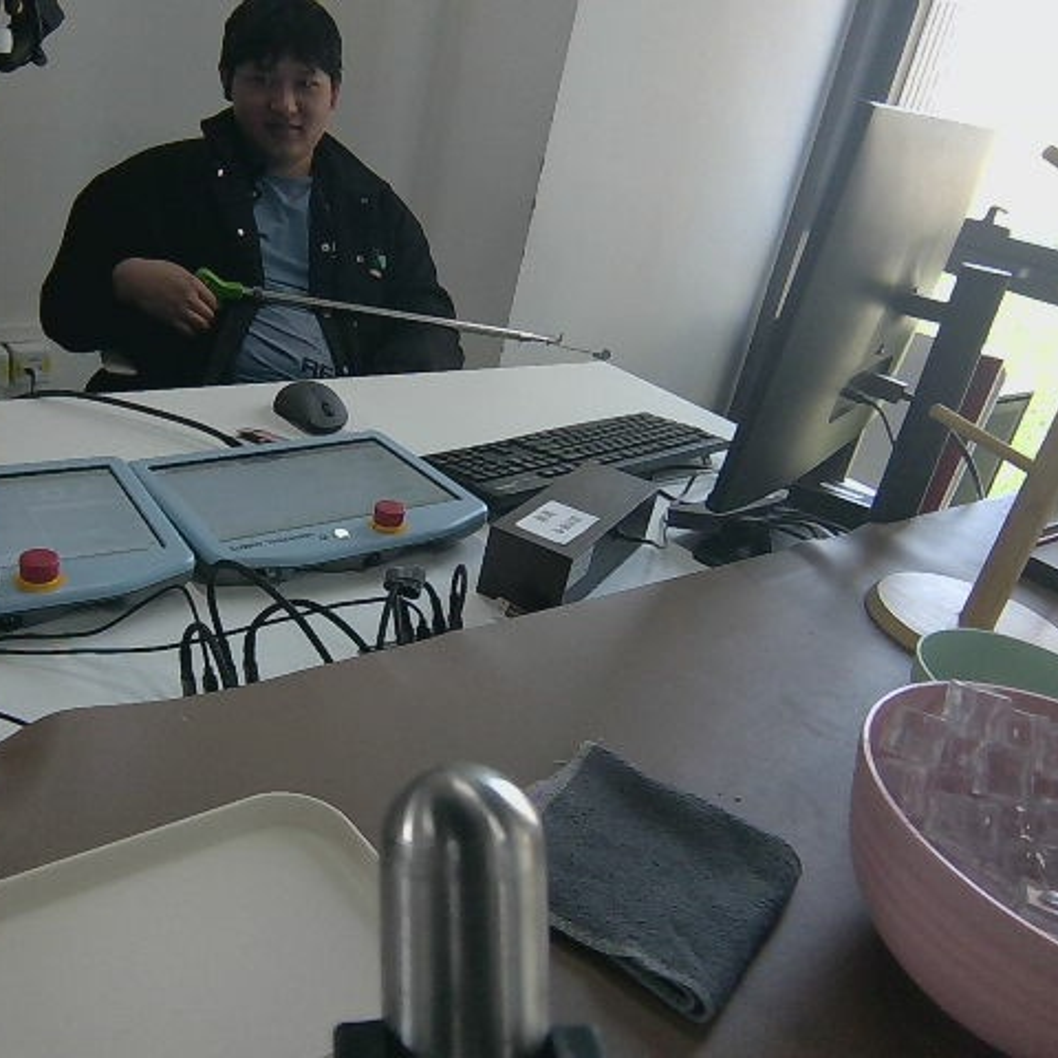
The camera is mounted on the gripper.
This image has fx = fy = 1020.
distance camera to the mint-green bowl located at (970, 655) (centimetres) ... 65.0
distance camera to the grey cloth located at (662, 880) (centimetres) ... 47.4
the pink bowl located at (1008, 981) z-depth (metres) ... 0.362
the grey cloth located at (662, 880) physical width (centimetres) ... 11.6
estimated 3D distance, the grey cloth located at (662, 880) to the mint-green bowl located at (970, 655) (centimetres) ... 31.0
